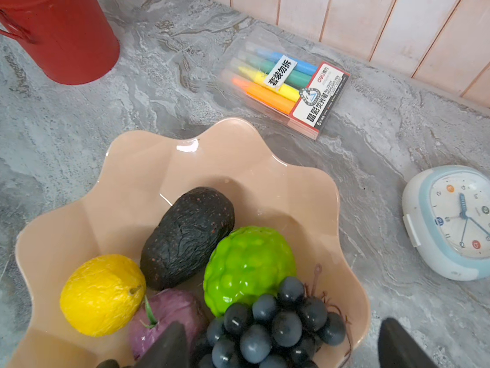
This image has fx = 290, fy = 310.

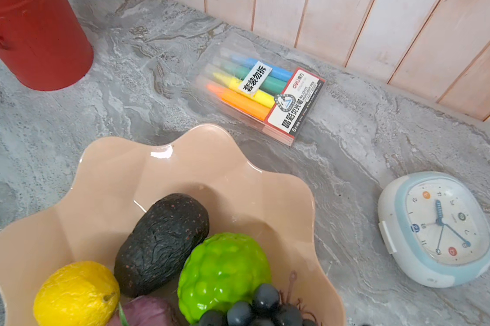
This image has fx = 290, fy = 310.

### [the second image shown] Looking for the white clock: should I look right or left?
right

